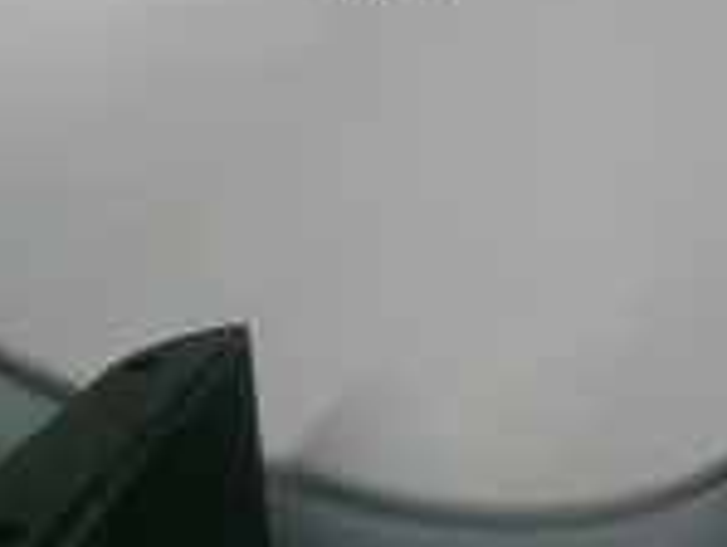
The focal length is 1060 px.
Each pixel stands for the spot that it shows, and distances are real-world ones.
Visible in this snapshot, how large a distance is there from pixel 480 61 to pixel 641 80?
24 mm

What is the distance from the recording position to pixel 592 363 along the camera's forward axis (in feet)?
0.407

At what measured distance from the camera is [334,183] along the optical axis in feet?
0.475

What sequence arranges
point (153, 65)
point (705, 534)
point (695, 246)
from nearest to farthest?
point (705, 534)
point (695, 246)
point (153, 65)

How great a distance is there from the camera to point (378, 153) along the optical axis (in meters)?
0.147

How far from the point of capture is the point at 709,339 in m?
0.123

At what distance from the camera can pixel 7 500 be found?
73 millimetres

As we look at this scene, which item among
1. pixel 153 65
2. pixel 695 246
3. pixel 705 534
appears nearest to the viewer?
pixel 705 534

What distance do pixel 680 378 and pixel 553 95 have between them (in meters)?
0.049

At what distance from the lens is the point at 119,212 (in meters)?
0.143

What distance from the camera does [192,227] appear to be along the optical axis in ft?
0.466

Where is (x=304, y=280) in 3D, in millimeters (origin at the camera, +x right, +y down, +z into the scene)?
(-7, 1, 137)

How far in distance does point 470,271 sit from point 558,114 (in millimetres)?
29

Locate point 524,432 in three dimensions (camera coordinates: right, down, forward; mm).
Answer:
(18, 18, 119)

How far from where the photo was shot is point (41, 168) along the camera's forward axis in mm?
147

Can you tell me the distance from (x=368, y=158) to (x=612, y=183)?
3.3cm

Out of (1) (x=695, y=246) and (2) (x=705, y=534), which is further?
(1) (x=695, y=246)

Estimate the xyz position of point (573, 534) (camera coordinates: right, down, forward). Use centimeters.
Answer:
(2.2, 2.8, 10.9)

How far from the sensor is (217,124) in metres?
0.151

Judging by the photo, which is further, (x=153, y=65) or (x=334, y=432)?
(x=153, y=65)

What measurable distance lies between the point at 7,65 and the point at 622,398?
0.095 meters
